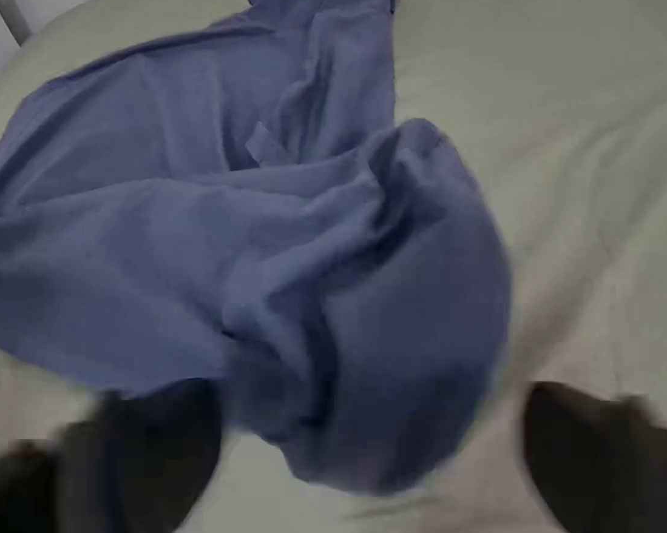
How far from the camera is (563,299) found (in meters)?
0.138

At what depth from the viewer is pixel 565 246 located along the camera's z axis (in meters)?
0.147

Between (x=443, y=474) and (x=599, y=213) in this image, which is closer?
(x=443, y=474)

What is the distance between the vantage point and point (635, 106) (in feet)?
0.554

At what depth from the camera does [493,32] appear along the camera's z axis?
227 mm

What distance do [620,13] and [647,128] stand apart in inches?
8.46

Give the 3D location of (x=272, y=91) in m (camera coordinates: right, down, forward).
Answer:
(-0.046, -0.120, 0.218)

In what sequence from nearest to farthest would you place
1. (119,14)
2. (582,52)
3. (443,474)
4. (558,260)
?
(443,474)
(558,260)
(582,52)
(119,14)

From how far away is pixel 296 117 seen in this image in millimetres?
202

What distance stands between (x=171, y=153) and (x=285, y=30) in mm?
146

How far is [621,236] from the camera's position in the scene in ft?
0.464

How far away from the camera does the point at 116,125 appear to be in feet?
0.827

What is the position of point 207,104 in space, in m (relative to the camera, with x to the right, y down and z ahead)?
(-0.099, -0.119, 0.233)

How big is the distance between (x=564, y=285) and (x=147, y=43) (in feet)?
1.467

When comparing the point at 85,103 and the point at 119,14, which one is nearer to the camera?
the point at 85,103

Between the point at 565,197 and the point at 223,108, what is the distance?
9.24 inches

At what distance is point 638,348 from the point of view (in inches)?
4.68

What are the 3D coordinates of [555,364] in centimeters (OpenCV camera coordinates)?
(9.6, 4.6, 12.8)

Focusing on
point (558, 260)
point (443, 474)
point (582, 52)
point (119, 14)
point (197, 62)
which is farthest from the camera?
point (119, 14)

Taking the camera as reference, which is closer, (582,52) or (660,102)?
(660,102)

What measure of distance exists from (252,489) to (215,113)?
0.232 metres

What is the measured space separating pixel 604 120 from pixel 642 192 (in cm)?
6.2

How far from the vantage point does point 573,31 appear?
21.4 centimetres
